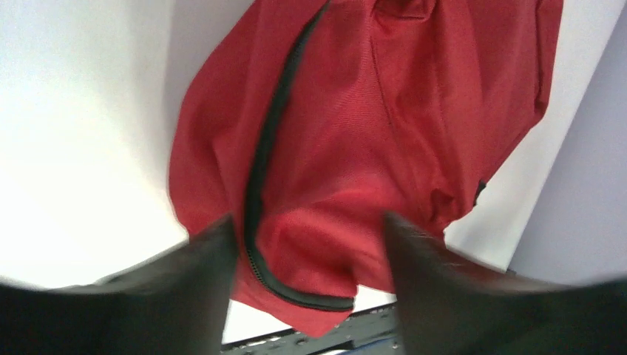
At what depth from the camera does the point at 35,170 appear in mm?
179

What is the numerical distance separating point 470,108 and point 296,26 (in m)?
0.155

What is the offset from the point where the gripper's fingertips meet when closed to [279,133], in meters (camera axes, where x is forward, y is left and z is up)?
(0.028, 0.018, 0.043)

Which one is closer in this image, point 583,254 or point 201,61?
point 201,61

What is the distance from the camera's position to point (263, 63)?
0.173 meters

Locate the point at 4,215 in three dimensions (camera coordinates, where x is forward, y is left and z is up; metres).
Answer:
(0.178, 0.175, -0.021)

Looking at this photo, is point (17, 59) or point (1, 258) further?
point (1, 258)

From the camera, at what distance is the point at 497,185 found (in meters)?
0.549

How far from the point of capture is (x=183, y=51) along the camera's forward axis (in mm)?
203

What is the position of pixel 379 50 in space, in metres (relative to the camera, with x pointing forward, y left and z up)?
(0.215, -0.044, 0.087)

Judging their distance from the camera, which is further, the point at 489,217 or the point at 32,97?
the point at 489,217

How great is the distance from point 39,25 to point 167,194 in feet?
0.382

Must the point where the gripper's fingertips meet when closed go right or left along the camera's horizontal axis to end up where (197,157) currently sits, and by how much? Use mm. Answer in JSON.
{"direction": "left", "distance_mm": 69}

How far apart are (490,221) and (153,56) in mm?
597

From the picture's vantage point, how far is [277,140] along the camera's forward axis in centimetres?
17.7

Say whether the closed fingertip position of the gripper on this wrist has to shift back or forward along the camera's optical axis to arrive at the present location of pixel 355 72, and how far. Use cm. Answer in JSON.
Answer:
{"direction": "forward", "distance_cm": 3.4}

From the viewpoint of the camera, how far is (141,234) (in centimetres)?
22.5

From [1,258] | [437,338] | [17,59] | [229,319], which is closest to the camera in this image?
[437,338]

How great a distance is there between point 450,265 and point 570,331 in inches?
1.58

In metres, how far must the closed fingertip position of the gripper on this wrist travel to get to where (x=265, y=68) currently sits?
0.085

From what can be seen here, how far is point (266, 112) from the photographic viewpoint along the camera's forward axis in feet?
0.561

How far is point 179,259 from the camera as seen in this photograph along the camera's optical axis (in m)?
0.089

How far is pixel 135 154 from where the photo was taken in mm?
207

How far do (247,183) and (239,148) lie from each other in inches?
0.76

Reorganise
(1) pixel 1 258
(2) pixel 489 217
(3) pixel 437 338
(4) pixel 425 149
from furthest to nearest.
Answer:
(2) pixel 489 217
(4) pixel 425 149
(1) pixel 1 258
(3) pixel 437 338

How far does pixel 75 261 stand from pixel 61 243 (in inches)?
0.62

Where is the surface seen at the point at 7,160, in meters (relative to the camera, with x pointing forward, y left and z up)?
(0.171, 0.167, 0.010)
